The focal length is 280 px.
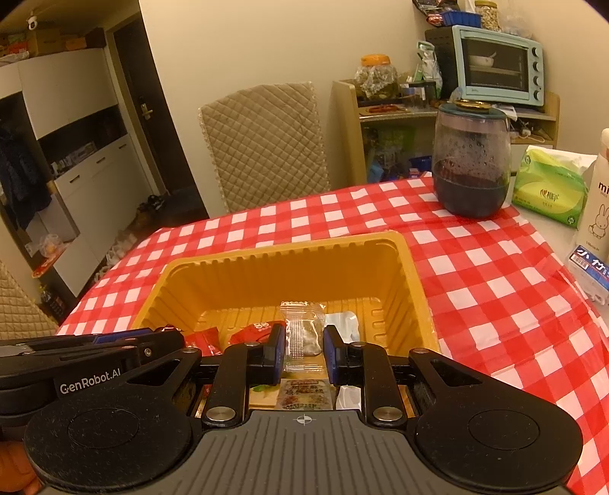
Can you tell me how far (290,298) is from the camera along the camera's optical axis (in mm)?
318

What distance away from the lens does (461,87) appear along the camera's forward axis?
76.2 centimetres

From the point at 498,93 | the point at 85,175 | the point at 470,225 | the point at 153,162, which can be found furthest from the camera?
the point at 153,162

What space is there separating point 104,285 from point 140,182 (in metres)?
2.70

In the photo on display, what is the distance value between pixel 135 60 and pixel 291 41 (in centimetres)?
234.6

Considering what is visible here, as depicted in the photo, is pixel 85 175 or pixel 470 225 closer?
pixel 470 225

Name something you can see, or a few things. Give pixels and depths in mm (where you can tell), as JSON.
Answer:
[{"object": "blue oven", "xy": [499, 65], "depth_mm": 697}, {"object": "green tissue pack", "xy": [548, 190]}, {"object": "small clear packet", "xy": [303, 335]}, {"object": "orange plastic tray", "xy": [289, 263], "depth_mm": 299}, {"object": "dark glass jar", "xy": [472, 164]}]

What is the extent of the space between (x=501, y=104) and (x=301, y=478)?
124.6 centimetres

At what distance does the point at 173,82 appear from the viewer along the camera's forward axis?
98.9 centimetres

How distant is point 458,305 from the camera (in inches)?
10.50

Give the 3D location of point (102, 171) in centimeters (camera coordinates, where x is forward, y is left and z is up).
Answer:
(198.3, 180.7, 81.5)

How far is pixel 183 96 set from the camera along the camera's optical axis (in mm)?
1036

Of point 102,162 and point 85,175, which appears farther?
point 102,162

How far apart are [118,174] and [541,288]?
9.781 ft

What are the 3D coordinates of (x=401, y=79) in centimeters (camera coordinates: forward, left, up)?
(93.7, -39.8, 75.1)

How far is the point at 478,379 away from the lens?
6.5 centimetres

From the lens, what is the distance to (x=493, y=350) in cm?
21.6

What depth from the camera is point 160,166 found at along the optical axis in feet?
9.20
